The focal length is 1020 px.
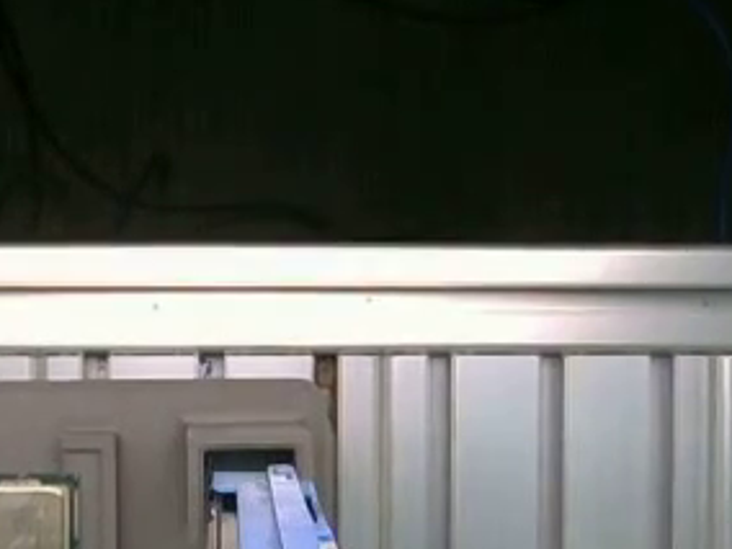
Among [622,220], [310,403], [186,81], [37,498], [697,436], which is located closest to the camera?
[37,498]

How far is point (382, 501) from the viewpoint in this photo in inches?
14.13

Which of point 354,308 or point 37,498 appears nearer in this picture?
point 37,498

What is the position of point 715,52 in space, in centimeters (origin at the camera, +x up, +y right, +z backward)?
(26.3, 41.1, -129.0)

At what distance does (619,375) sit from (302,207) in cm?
85.1

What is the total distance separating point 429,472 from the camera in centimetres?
36.1

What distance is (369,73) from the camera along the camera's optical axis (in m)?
1.22

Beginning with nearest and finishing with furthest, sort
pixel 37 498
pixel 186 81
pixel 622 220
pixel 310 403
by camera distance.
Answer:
pixel 37 498
pixel 310 403
pixel 186 81
pixel 622 220

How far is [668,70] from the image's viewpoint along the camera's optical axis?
50.39 inches

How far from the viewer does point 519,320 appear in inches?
14.47

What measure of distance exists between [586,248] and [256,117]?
0.87m

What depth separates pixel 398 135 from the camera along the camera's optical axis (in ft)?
4.01

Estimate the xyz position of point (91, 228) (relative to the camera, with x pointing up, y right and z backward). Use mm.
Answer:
(54, -319, -1159)

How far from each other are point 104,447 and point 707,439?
21.3 cm

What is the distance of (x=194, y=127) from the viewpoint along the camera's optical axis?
1.18 metres

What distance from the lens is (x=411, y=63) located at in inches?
48.32

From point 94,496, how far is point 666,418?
0.664 feet

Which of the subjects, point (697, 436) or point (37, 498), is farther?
point (697, 436)

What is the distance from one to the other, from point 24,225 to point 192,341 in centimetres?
87.0

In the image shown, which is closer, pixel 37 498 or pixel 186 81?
pixel 37 498

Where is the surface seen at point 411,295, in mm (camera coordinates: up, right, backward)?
(-7, 15, -362)

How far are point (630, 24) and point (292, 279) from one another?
3.348 feet

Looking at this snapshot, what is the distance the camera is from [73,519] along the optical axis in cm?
32.0
